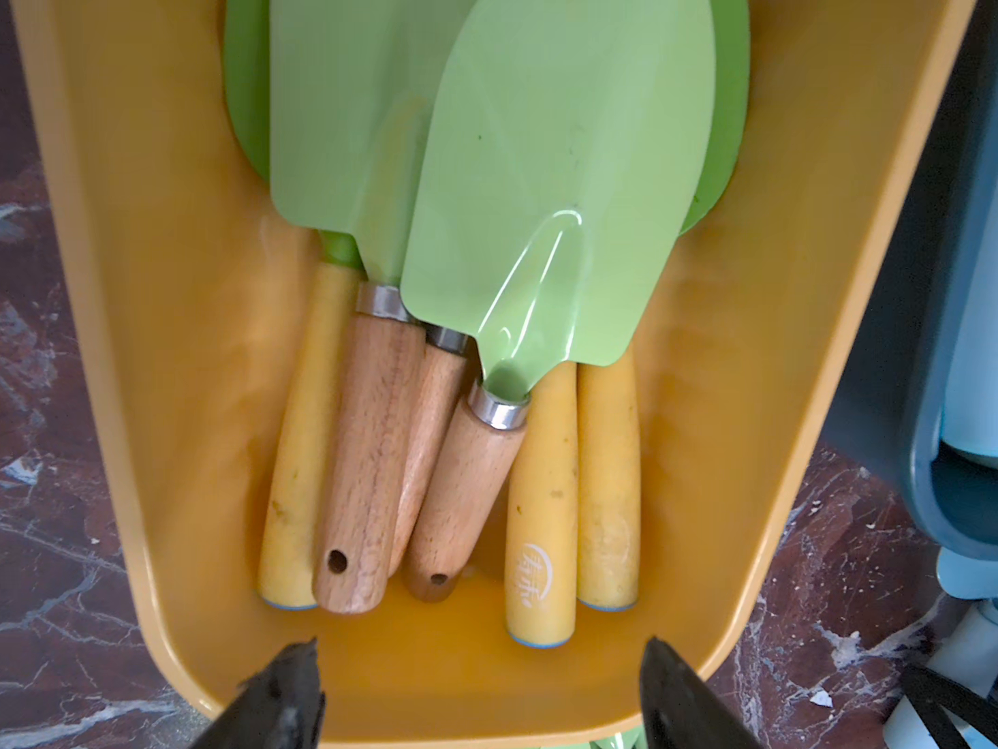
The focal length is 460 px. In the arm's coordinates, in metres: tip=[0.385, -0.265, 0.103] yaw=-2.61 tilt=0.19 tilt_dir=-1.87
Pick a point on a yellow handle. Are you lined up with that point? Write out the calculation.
Yellow handle: at (540, 503)
Going straight down, the gripper lands at: (452, 512)
Error right in the picture ≈ 0.028 m
Error up in the picture ≈ 0.004 m
Picture right, in the arm's axes = (cos(yaw), sin(yaw)) = (cos(-2.61), sin(-2.61)) = (-0.862, -0.507)
Picture up, in the arm's axes = (-sin(yaw), cos(yaw)) = (0.507, -0.862)
Move = error right * picture right + error up * picture up = 0.028 * (-0.862, -0.507) + 0.004 * (0.507, -0.862) = (-0.022, -0.018) m
Target = tip + move = (0.385, -0.265) + (-0.022, -0.018) = (0.363, -0.283) m
Distance to move = sqrt((-0.022)^2 + (-0.018)^2) = 0.028 m
Lined up (within 0.02 m)? 0.028 >= 0.02, so no
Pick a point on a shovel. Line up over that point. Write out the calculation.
Shovel: at (576, 92)
Going straight down, the gripper lands at: (452, 512)
Error right in the picture ≈ 0.031 m
Error up in the picture ≈ 0.108 m
Picture right, in the arm's axes = (cos(yaw), sin(yaw)) = (cos(-2.61), sin(-2.61)) = (-0.862, -0.507)
Picture up, in the arm's axes = (-sin(yaw), cos(yaw)) = (0.507, -0.862)
Move = error right * picture right + error up * picture up = 0.031 * (-0.862, -0.507) + 0.108 * (0.507, -0.862) = (0.028, -0.109) m
Target = tip + move = (0.385, -0.265) + (0.028, -0.109) = (0.413, -0.374) m
Distance to move = sqrt(0.028^2 + (-0.109)^2) = 0.113 m
Lined up to begin with (within 0.02 m)? 0.113 >= 0.02, so no
